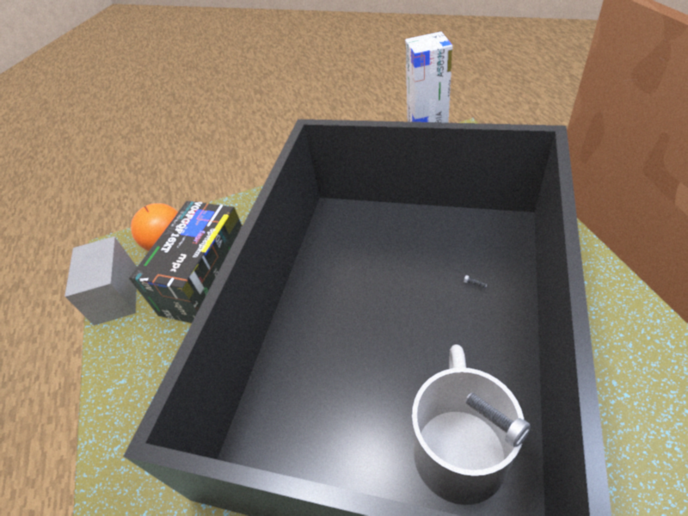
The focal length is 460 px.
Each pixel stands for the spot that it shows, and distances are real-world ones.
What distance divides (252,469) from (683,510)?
12.89 inches

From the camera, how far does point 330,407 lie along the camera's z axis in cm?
43.3

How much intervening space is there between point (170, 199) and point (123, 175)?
0.386 meters

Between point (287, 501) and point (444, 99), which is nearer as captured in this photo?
point (287, 501)

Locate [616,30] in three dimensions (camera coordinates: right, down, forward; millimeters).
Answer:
(390, -326, 653)

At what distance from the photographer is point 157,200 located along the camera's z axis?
216.2 cm

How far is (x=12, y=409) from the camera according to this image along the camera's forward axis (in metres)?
1.527

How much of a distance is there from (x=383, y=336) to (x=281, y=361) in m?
0.108

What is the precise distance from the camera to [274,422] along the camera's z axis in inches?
16.93

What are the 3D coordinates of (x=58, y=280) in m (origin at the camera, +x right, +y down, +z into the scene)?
(-1.185, 0.095, 1.896)

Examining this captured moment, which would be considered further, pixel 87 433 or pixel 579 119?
pixel 579 119

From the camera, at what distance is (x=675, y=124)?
0.613 metres

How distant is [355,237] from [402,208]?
3.02 inches

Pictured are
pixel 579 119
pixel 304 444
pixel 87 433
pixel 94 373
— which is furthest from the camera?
pixel 579 119

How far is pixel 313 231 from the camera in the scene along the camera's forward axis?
23.20 inches

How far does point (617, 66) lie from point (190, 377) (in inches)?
28.17

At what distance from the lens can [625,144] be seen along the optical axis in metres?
0.705

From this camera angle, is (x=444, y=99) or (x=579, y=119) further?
(x=579, y=119)

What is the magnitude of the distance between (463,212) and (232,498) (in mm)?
410

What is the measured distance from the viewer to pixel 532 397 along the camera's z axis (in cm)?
41.5

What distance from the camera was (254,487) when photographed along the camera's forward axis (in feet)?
0.931

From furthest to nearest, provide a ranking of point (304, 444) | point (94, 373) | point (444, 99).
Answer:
point (444, 99), point (94, 373), point (304, 444)

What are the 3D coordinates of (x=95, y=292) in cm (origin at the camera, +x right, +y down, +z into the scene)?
(-27.3, 3.8, 50.2)
